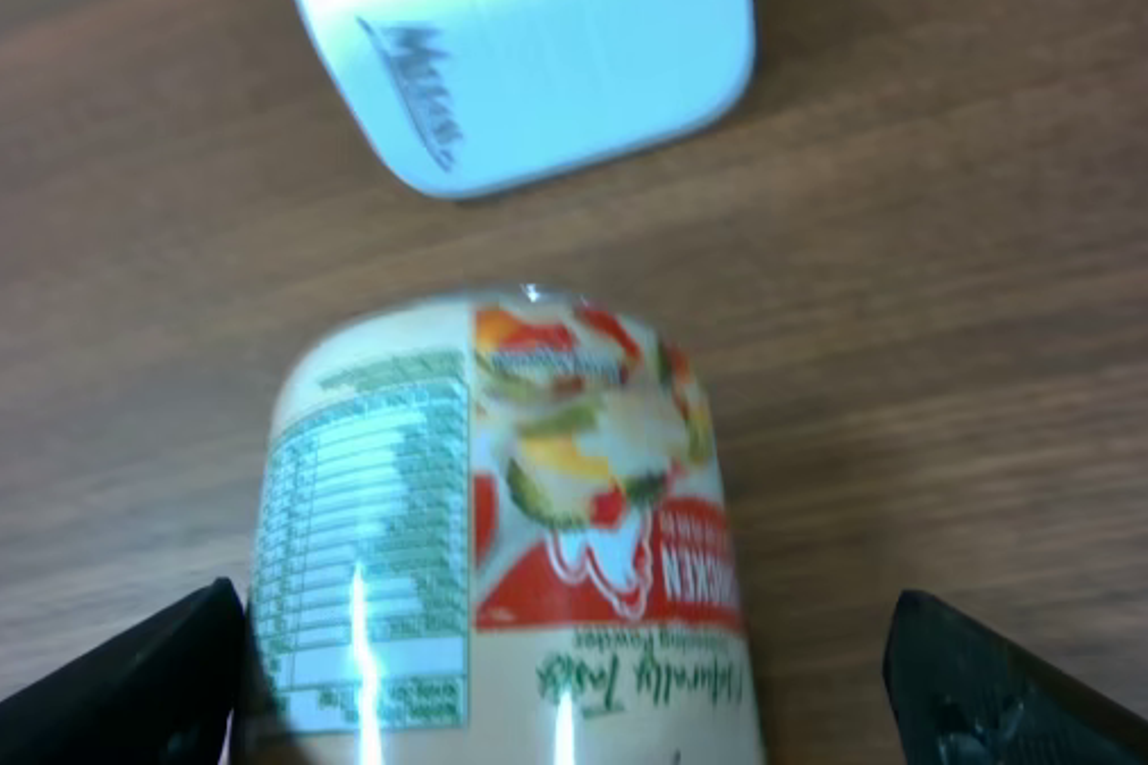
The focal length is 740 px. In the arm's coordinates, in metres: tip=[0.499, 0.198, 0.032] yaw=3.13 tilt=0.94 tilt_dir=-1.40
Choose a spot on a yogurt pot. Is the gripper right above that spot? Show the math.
Yogurt pot: at (497, 620)
Spot straight below the gripper: (562, 625)
Error right in the image: about 0.000 m
Error up in the image: about -0.003 m
Image right, in the arm's axes = (cos(yaw), sin(yaw)) = (cos(3.13), sin(3.13)) = (-1.000, 0.012)
Image up, in the arm's axes = (-sin(yaw), cos(yaw)) = (-0.012, -1.000)
Move = error right * image right + error up * image up = 0.000 * (-1.000, 0.012) + (-0.003) * (-0.012, -1.000) = (0.000, 0.003) m
Target = tip + move = (0.499, 0.198) + (0.000, 0.003) = (0.499, 0.201) m
Length of the move = sqrt(0.000^2 + 0.003^2) = 0.003 m
Lined up (within 0.02 m)? 0.003 < 0.02, so yes
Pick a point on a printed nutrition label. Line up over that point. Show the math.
Printed nutrition label: at (361, 609)
Spot straight below the gripper: (562, 625)
Error right in the image: about -0.014 m
Error up in the image: about -0.001 m
Image right, in the arm's axes = (cos(yaw), sin(yaw)) = (cos(3.13), sin(3.13)) = (-1.000, 0.012)
Image up, in the arm's axes = (-sin(yaw), cos(yaw)) = (-0.012, -1.000)
Move = error right * image right + error up * image up = -0.014 * (-1.000, 0.012) + (-0.001) * (-0.012, -1.000) = (0.014, 0.001) m
Target = tip + move = (0.499, 0.198) + (0.014, 0.001) = (0.513, 0.199) m
Length of the move = sqrt(0.014^2 + 0.001^2) = 0.014 m
Lined up to begin with (within 0.02 m)? 0.014 < 0.02, so yes
